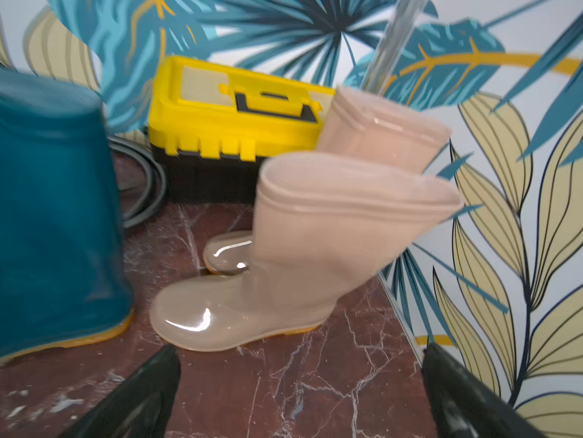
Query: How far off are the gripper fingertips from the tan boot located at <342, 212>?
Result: I estimate 3.9 inches.
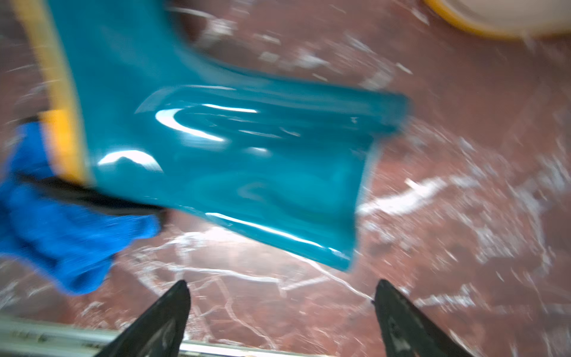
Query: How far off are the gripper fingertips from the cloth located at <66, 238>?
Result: I estimate 9.1 inches.
